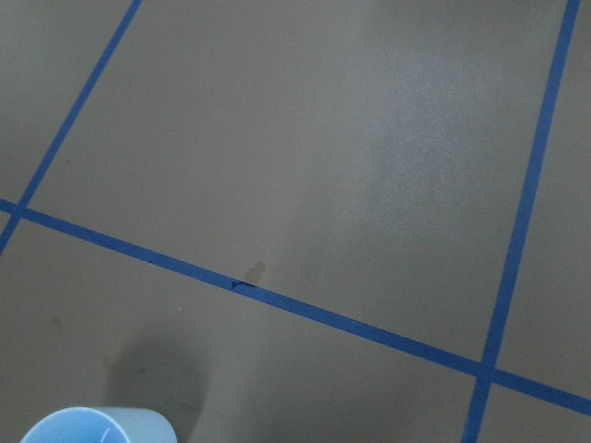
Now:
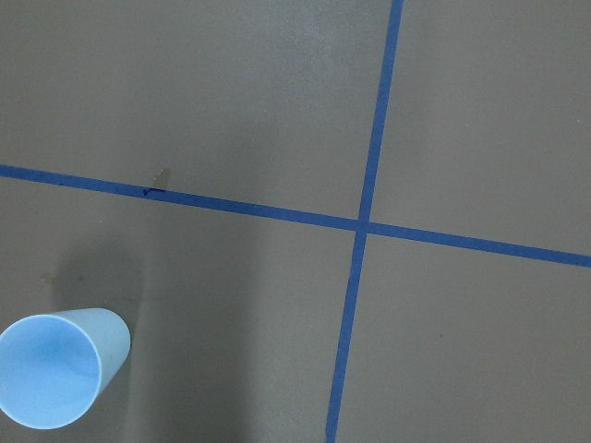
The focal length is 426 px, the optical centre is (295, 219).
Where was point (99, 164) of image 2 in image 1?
[193, 246]
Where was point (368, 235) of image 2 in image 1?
[493, 386]
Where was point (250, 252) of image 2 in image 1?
[340, 379]
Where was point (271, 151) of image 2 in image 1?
[382, 262]
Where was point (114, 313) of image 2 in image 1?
[167, 420]
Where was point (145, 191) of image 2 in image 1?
[234, 283]
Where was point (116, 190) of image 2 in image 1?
[204, 277]
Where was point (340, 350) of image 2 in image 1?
out of view
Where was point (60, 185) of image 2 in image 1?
[148, 261]
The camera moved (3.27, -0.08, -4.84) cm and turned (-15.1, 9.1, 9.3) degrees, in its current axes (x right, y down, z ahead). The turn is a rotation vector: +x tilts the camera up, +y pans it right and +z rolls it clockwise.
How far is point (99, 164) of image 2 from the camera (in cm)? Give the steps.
Same point in image 1: (193, 246)
Lens distortion: small
With the camera's turn undone = (193, 246) rotated by (15.1, -9.1, -9.3) degrees = (113, 154)
Shift in x = 113 - 99 = 14 px
Pixels from centre = 113 - 295 = -182 px
Depth = (focal length * move right - pixels from centre * move ahead) / shift = (426 * 3.27 - (-182) * (-4.84)) / 14 = (1393.02 - 880.88) / 14 = 512.14 / 14 = 36.6 cm
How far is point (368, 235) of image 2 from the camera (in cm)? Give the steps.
Same point in image 1: (493, 386)
Lens distortion: small
With the camera's turn undone = (493, 386) rotated by (15.1, -9.1, -9.3) degrees = (420, 236)
Shift in x = 420 - 368 = 52 px
Pixels from centre = 420 - 295 = 125 px
Depth = (focal length * move right - pixels from centre * move ahead) / shift = (426 * 3.27 - 125 * (-4.84)) / 52 = (1393.02 - (-605)) / 52 = 1998.02 / 52 = 38.4 cm
